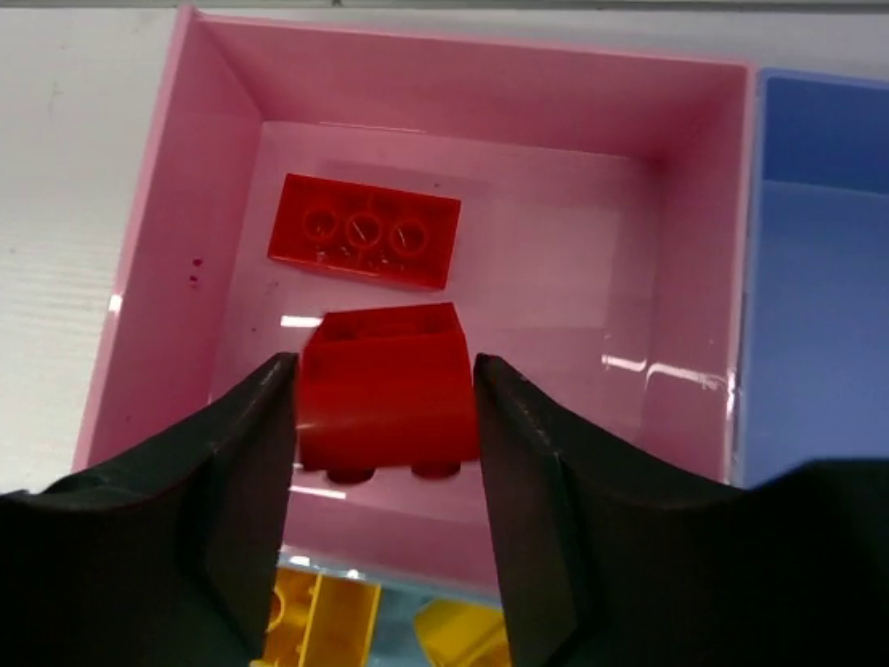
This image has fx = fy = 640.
In terms of the image's left and right, which way does the flat red brick located at [366, 230] go to reach the pink tray located at [158, 218]?
A: right B: left
B
Would the gripper's fingertips pass the pink tray located at [158, 218] on a forward move of 1.3 in?
A: Yes B: No
B
